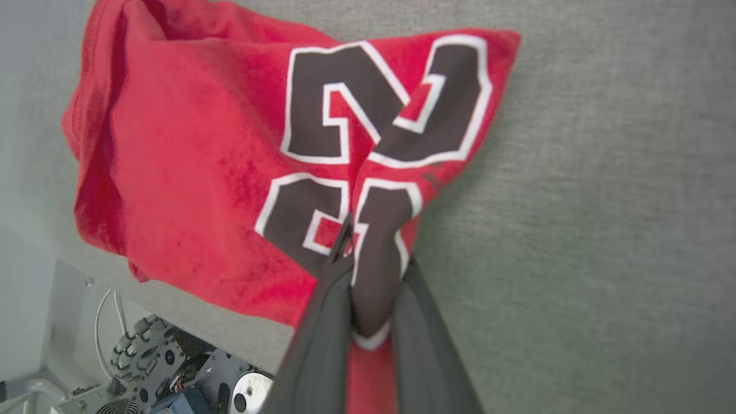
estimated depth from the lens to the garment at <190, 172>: 0.133m
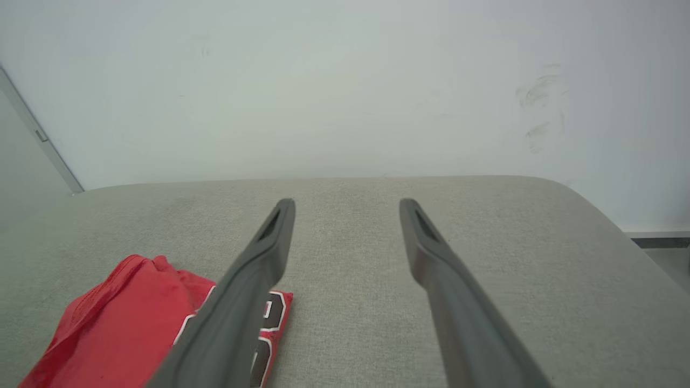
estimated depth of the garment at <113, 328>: 0.231m
